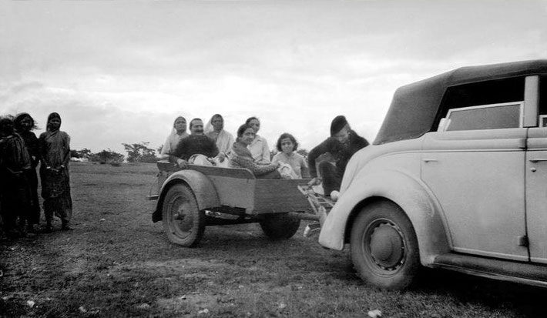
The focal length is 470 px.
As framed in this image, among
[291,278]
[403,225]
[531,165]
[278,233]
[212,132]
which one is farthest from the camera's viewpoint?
[212,132]

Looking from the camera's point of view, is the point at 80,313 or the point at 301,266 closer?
the point at 80,313

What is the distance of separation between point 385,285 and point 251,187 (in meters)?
2.02

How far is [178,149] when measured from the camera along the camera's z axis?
6.73m

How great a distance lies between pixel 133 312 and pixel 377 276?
6.20ft

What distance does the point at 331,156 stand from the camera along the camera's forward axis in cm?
570

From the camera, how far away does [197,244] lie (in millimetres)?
5840

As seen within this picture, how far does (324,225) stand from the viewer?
13.9 feet

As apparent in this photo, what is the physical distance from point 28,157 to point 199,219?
2885 mm

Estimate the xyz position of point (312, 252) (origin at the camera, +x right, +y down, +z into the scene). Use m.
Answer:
(0.47, 1.13, 5.73)

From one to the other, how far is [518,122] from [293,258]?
287cm

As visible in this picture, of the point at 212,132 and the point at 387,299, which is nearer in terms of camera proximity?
the point at 387,299

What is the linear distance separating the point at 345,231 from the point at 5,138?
4925mm

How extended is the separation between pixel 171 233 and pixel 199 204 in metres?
0.78

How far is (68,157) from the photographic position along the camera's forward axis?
729 centimetres

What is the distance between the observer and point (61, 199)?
7012 millimetres

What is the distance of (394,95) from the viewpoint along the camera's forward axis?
4234 millimetres

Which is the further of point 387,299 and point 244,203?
point 244,203

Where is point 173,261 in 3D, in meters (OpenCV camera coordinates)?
(-1.06, 1.09, 5.06)

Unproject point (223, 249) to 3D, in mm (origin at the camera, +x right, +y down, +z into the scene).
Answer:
(-629, 1124, 5914)

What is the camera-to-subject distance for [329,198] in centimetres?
516

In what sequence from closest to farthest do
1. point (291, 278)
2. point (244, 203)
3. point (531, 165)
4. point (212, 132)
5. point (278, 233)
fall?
point (531, 165), point (291, 278), point (244, 203), point (278, 233), point (212, 132)

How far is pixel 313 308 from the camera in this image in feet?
11.0
